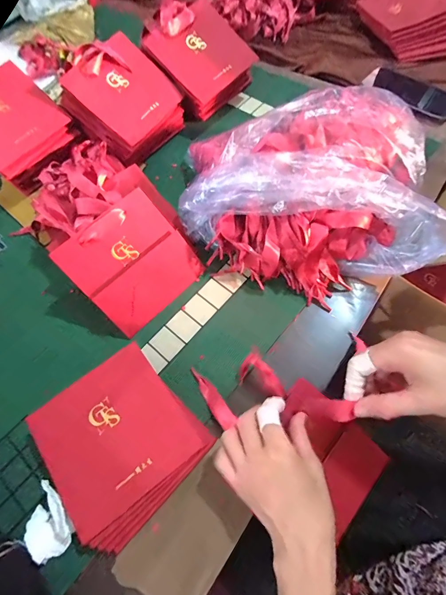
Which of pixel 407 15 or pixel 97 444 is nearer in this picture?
pixel 97 444

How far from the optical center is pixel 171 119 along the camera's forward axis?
529 millimetres

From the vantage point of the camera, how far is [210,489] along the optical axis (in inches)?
13.35

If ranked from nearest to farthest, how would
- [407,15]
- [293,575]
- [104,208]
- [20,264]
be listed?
1. [293,575]
2. [104,208]
3. [20,264]
4. [407,15]

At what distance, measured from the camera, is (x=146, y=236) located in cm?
41.3

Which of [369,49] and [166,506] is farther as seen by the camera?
[369,49]

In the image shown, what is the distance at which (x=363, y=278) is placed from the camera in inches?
16.60

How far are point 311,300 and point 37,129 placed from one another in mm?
502

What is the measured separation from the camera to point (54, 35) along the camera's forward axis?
0.710 meters

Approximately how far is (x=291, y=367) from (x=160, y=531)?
269 millimetres

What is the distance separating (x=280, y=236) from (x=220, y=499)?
308mm

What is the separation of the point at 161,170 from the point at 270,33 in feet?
1.413

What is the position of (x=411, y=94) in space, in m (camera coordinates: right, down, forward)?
(0.316, -0.341, 0.528)

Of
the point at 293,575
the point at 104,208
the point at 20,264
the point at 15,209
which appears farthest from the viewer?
the point at 15,209

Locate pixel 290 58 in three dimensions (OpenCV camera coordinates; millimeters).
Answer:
(135, -477, 630)

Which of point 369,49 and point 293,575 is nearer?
point 293,575

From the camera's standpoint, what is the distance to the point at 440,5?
63.1cm

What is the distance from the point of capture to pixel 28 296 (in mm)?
440

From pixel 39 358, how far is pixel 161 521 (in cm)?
24.2

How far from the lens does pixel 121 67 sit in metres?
0.500

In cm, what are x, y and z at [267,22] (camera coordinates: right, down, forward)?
(9.4, -57.8, 66.3)

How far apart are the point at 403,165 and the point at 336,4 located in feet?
1.742

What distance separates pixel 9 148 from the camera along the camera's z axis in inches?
19.26
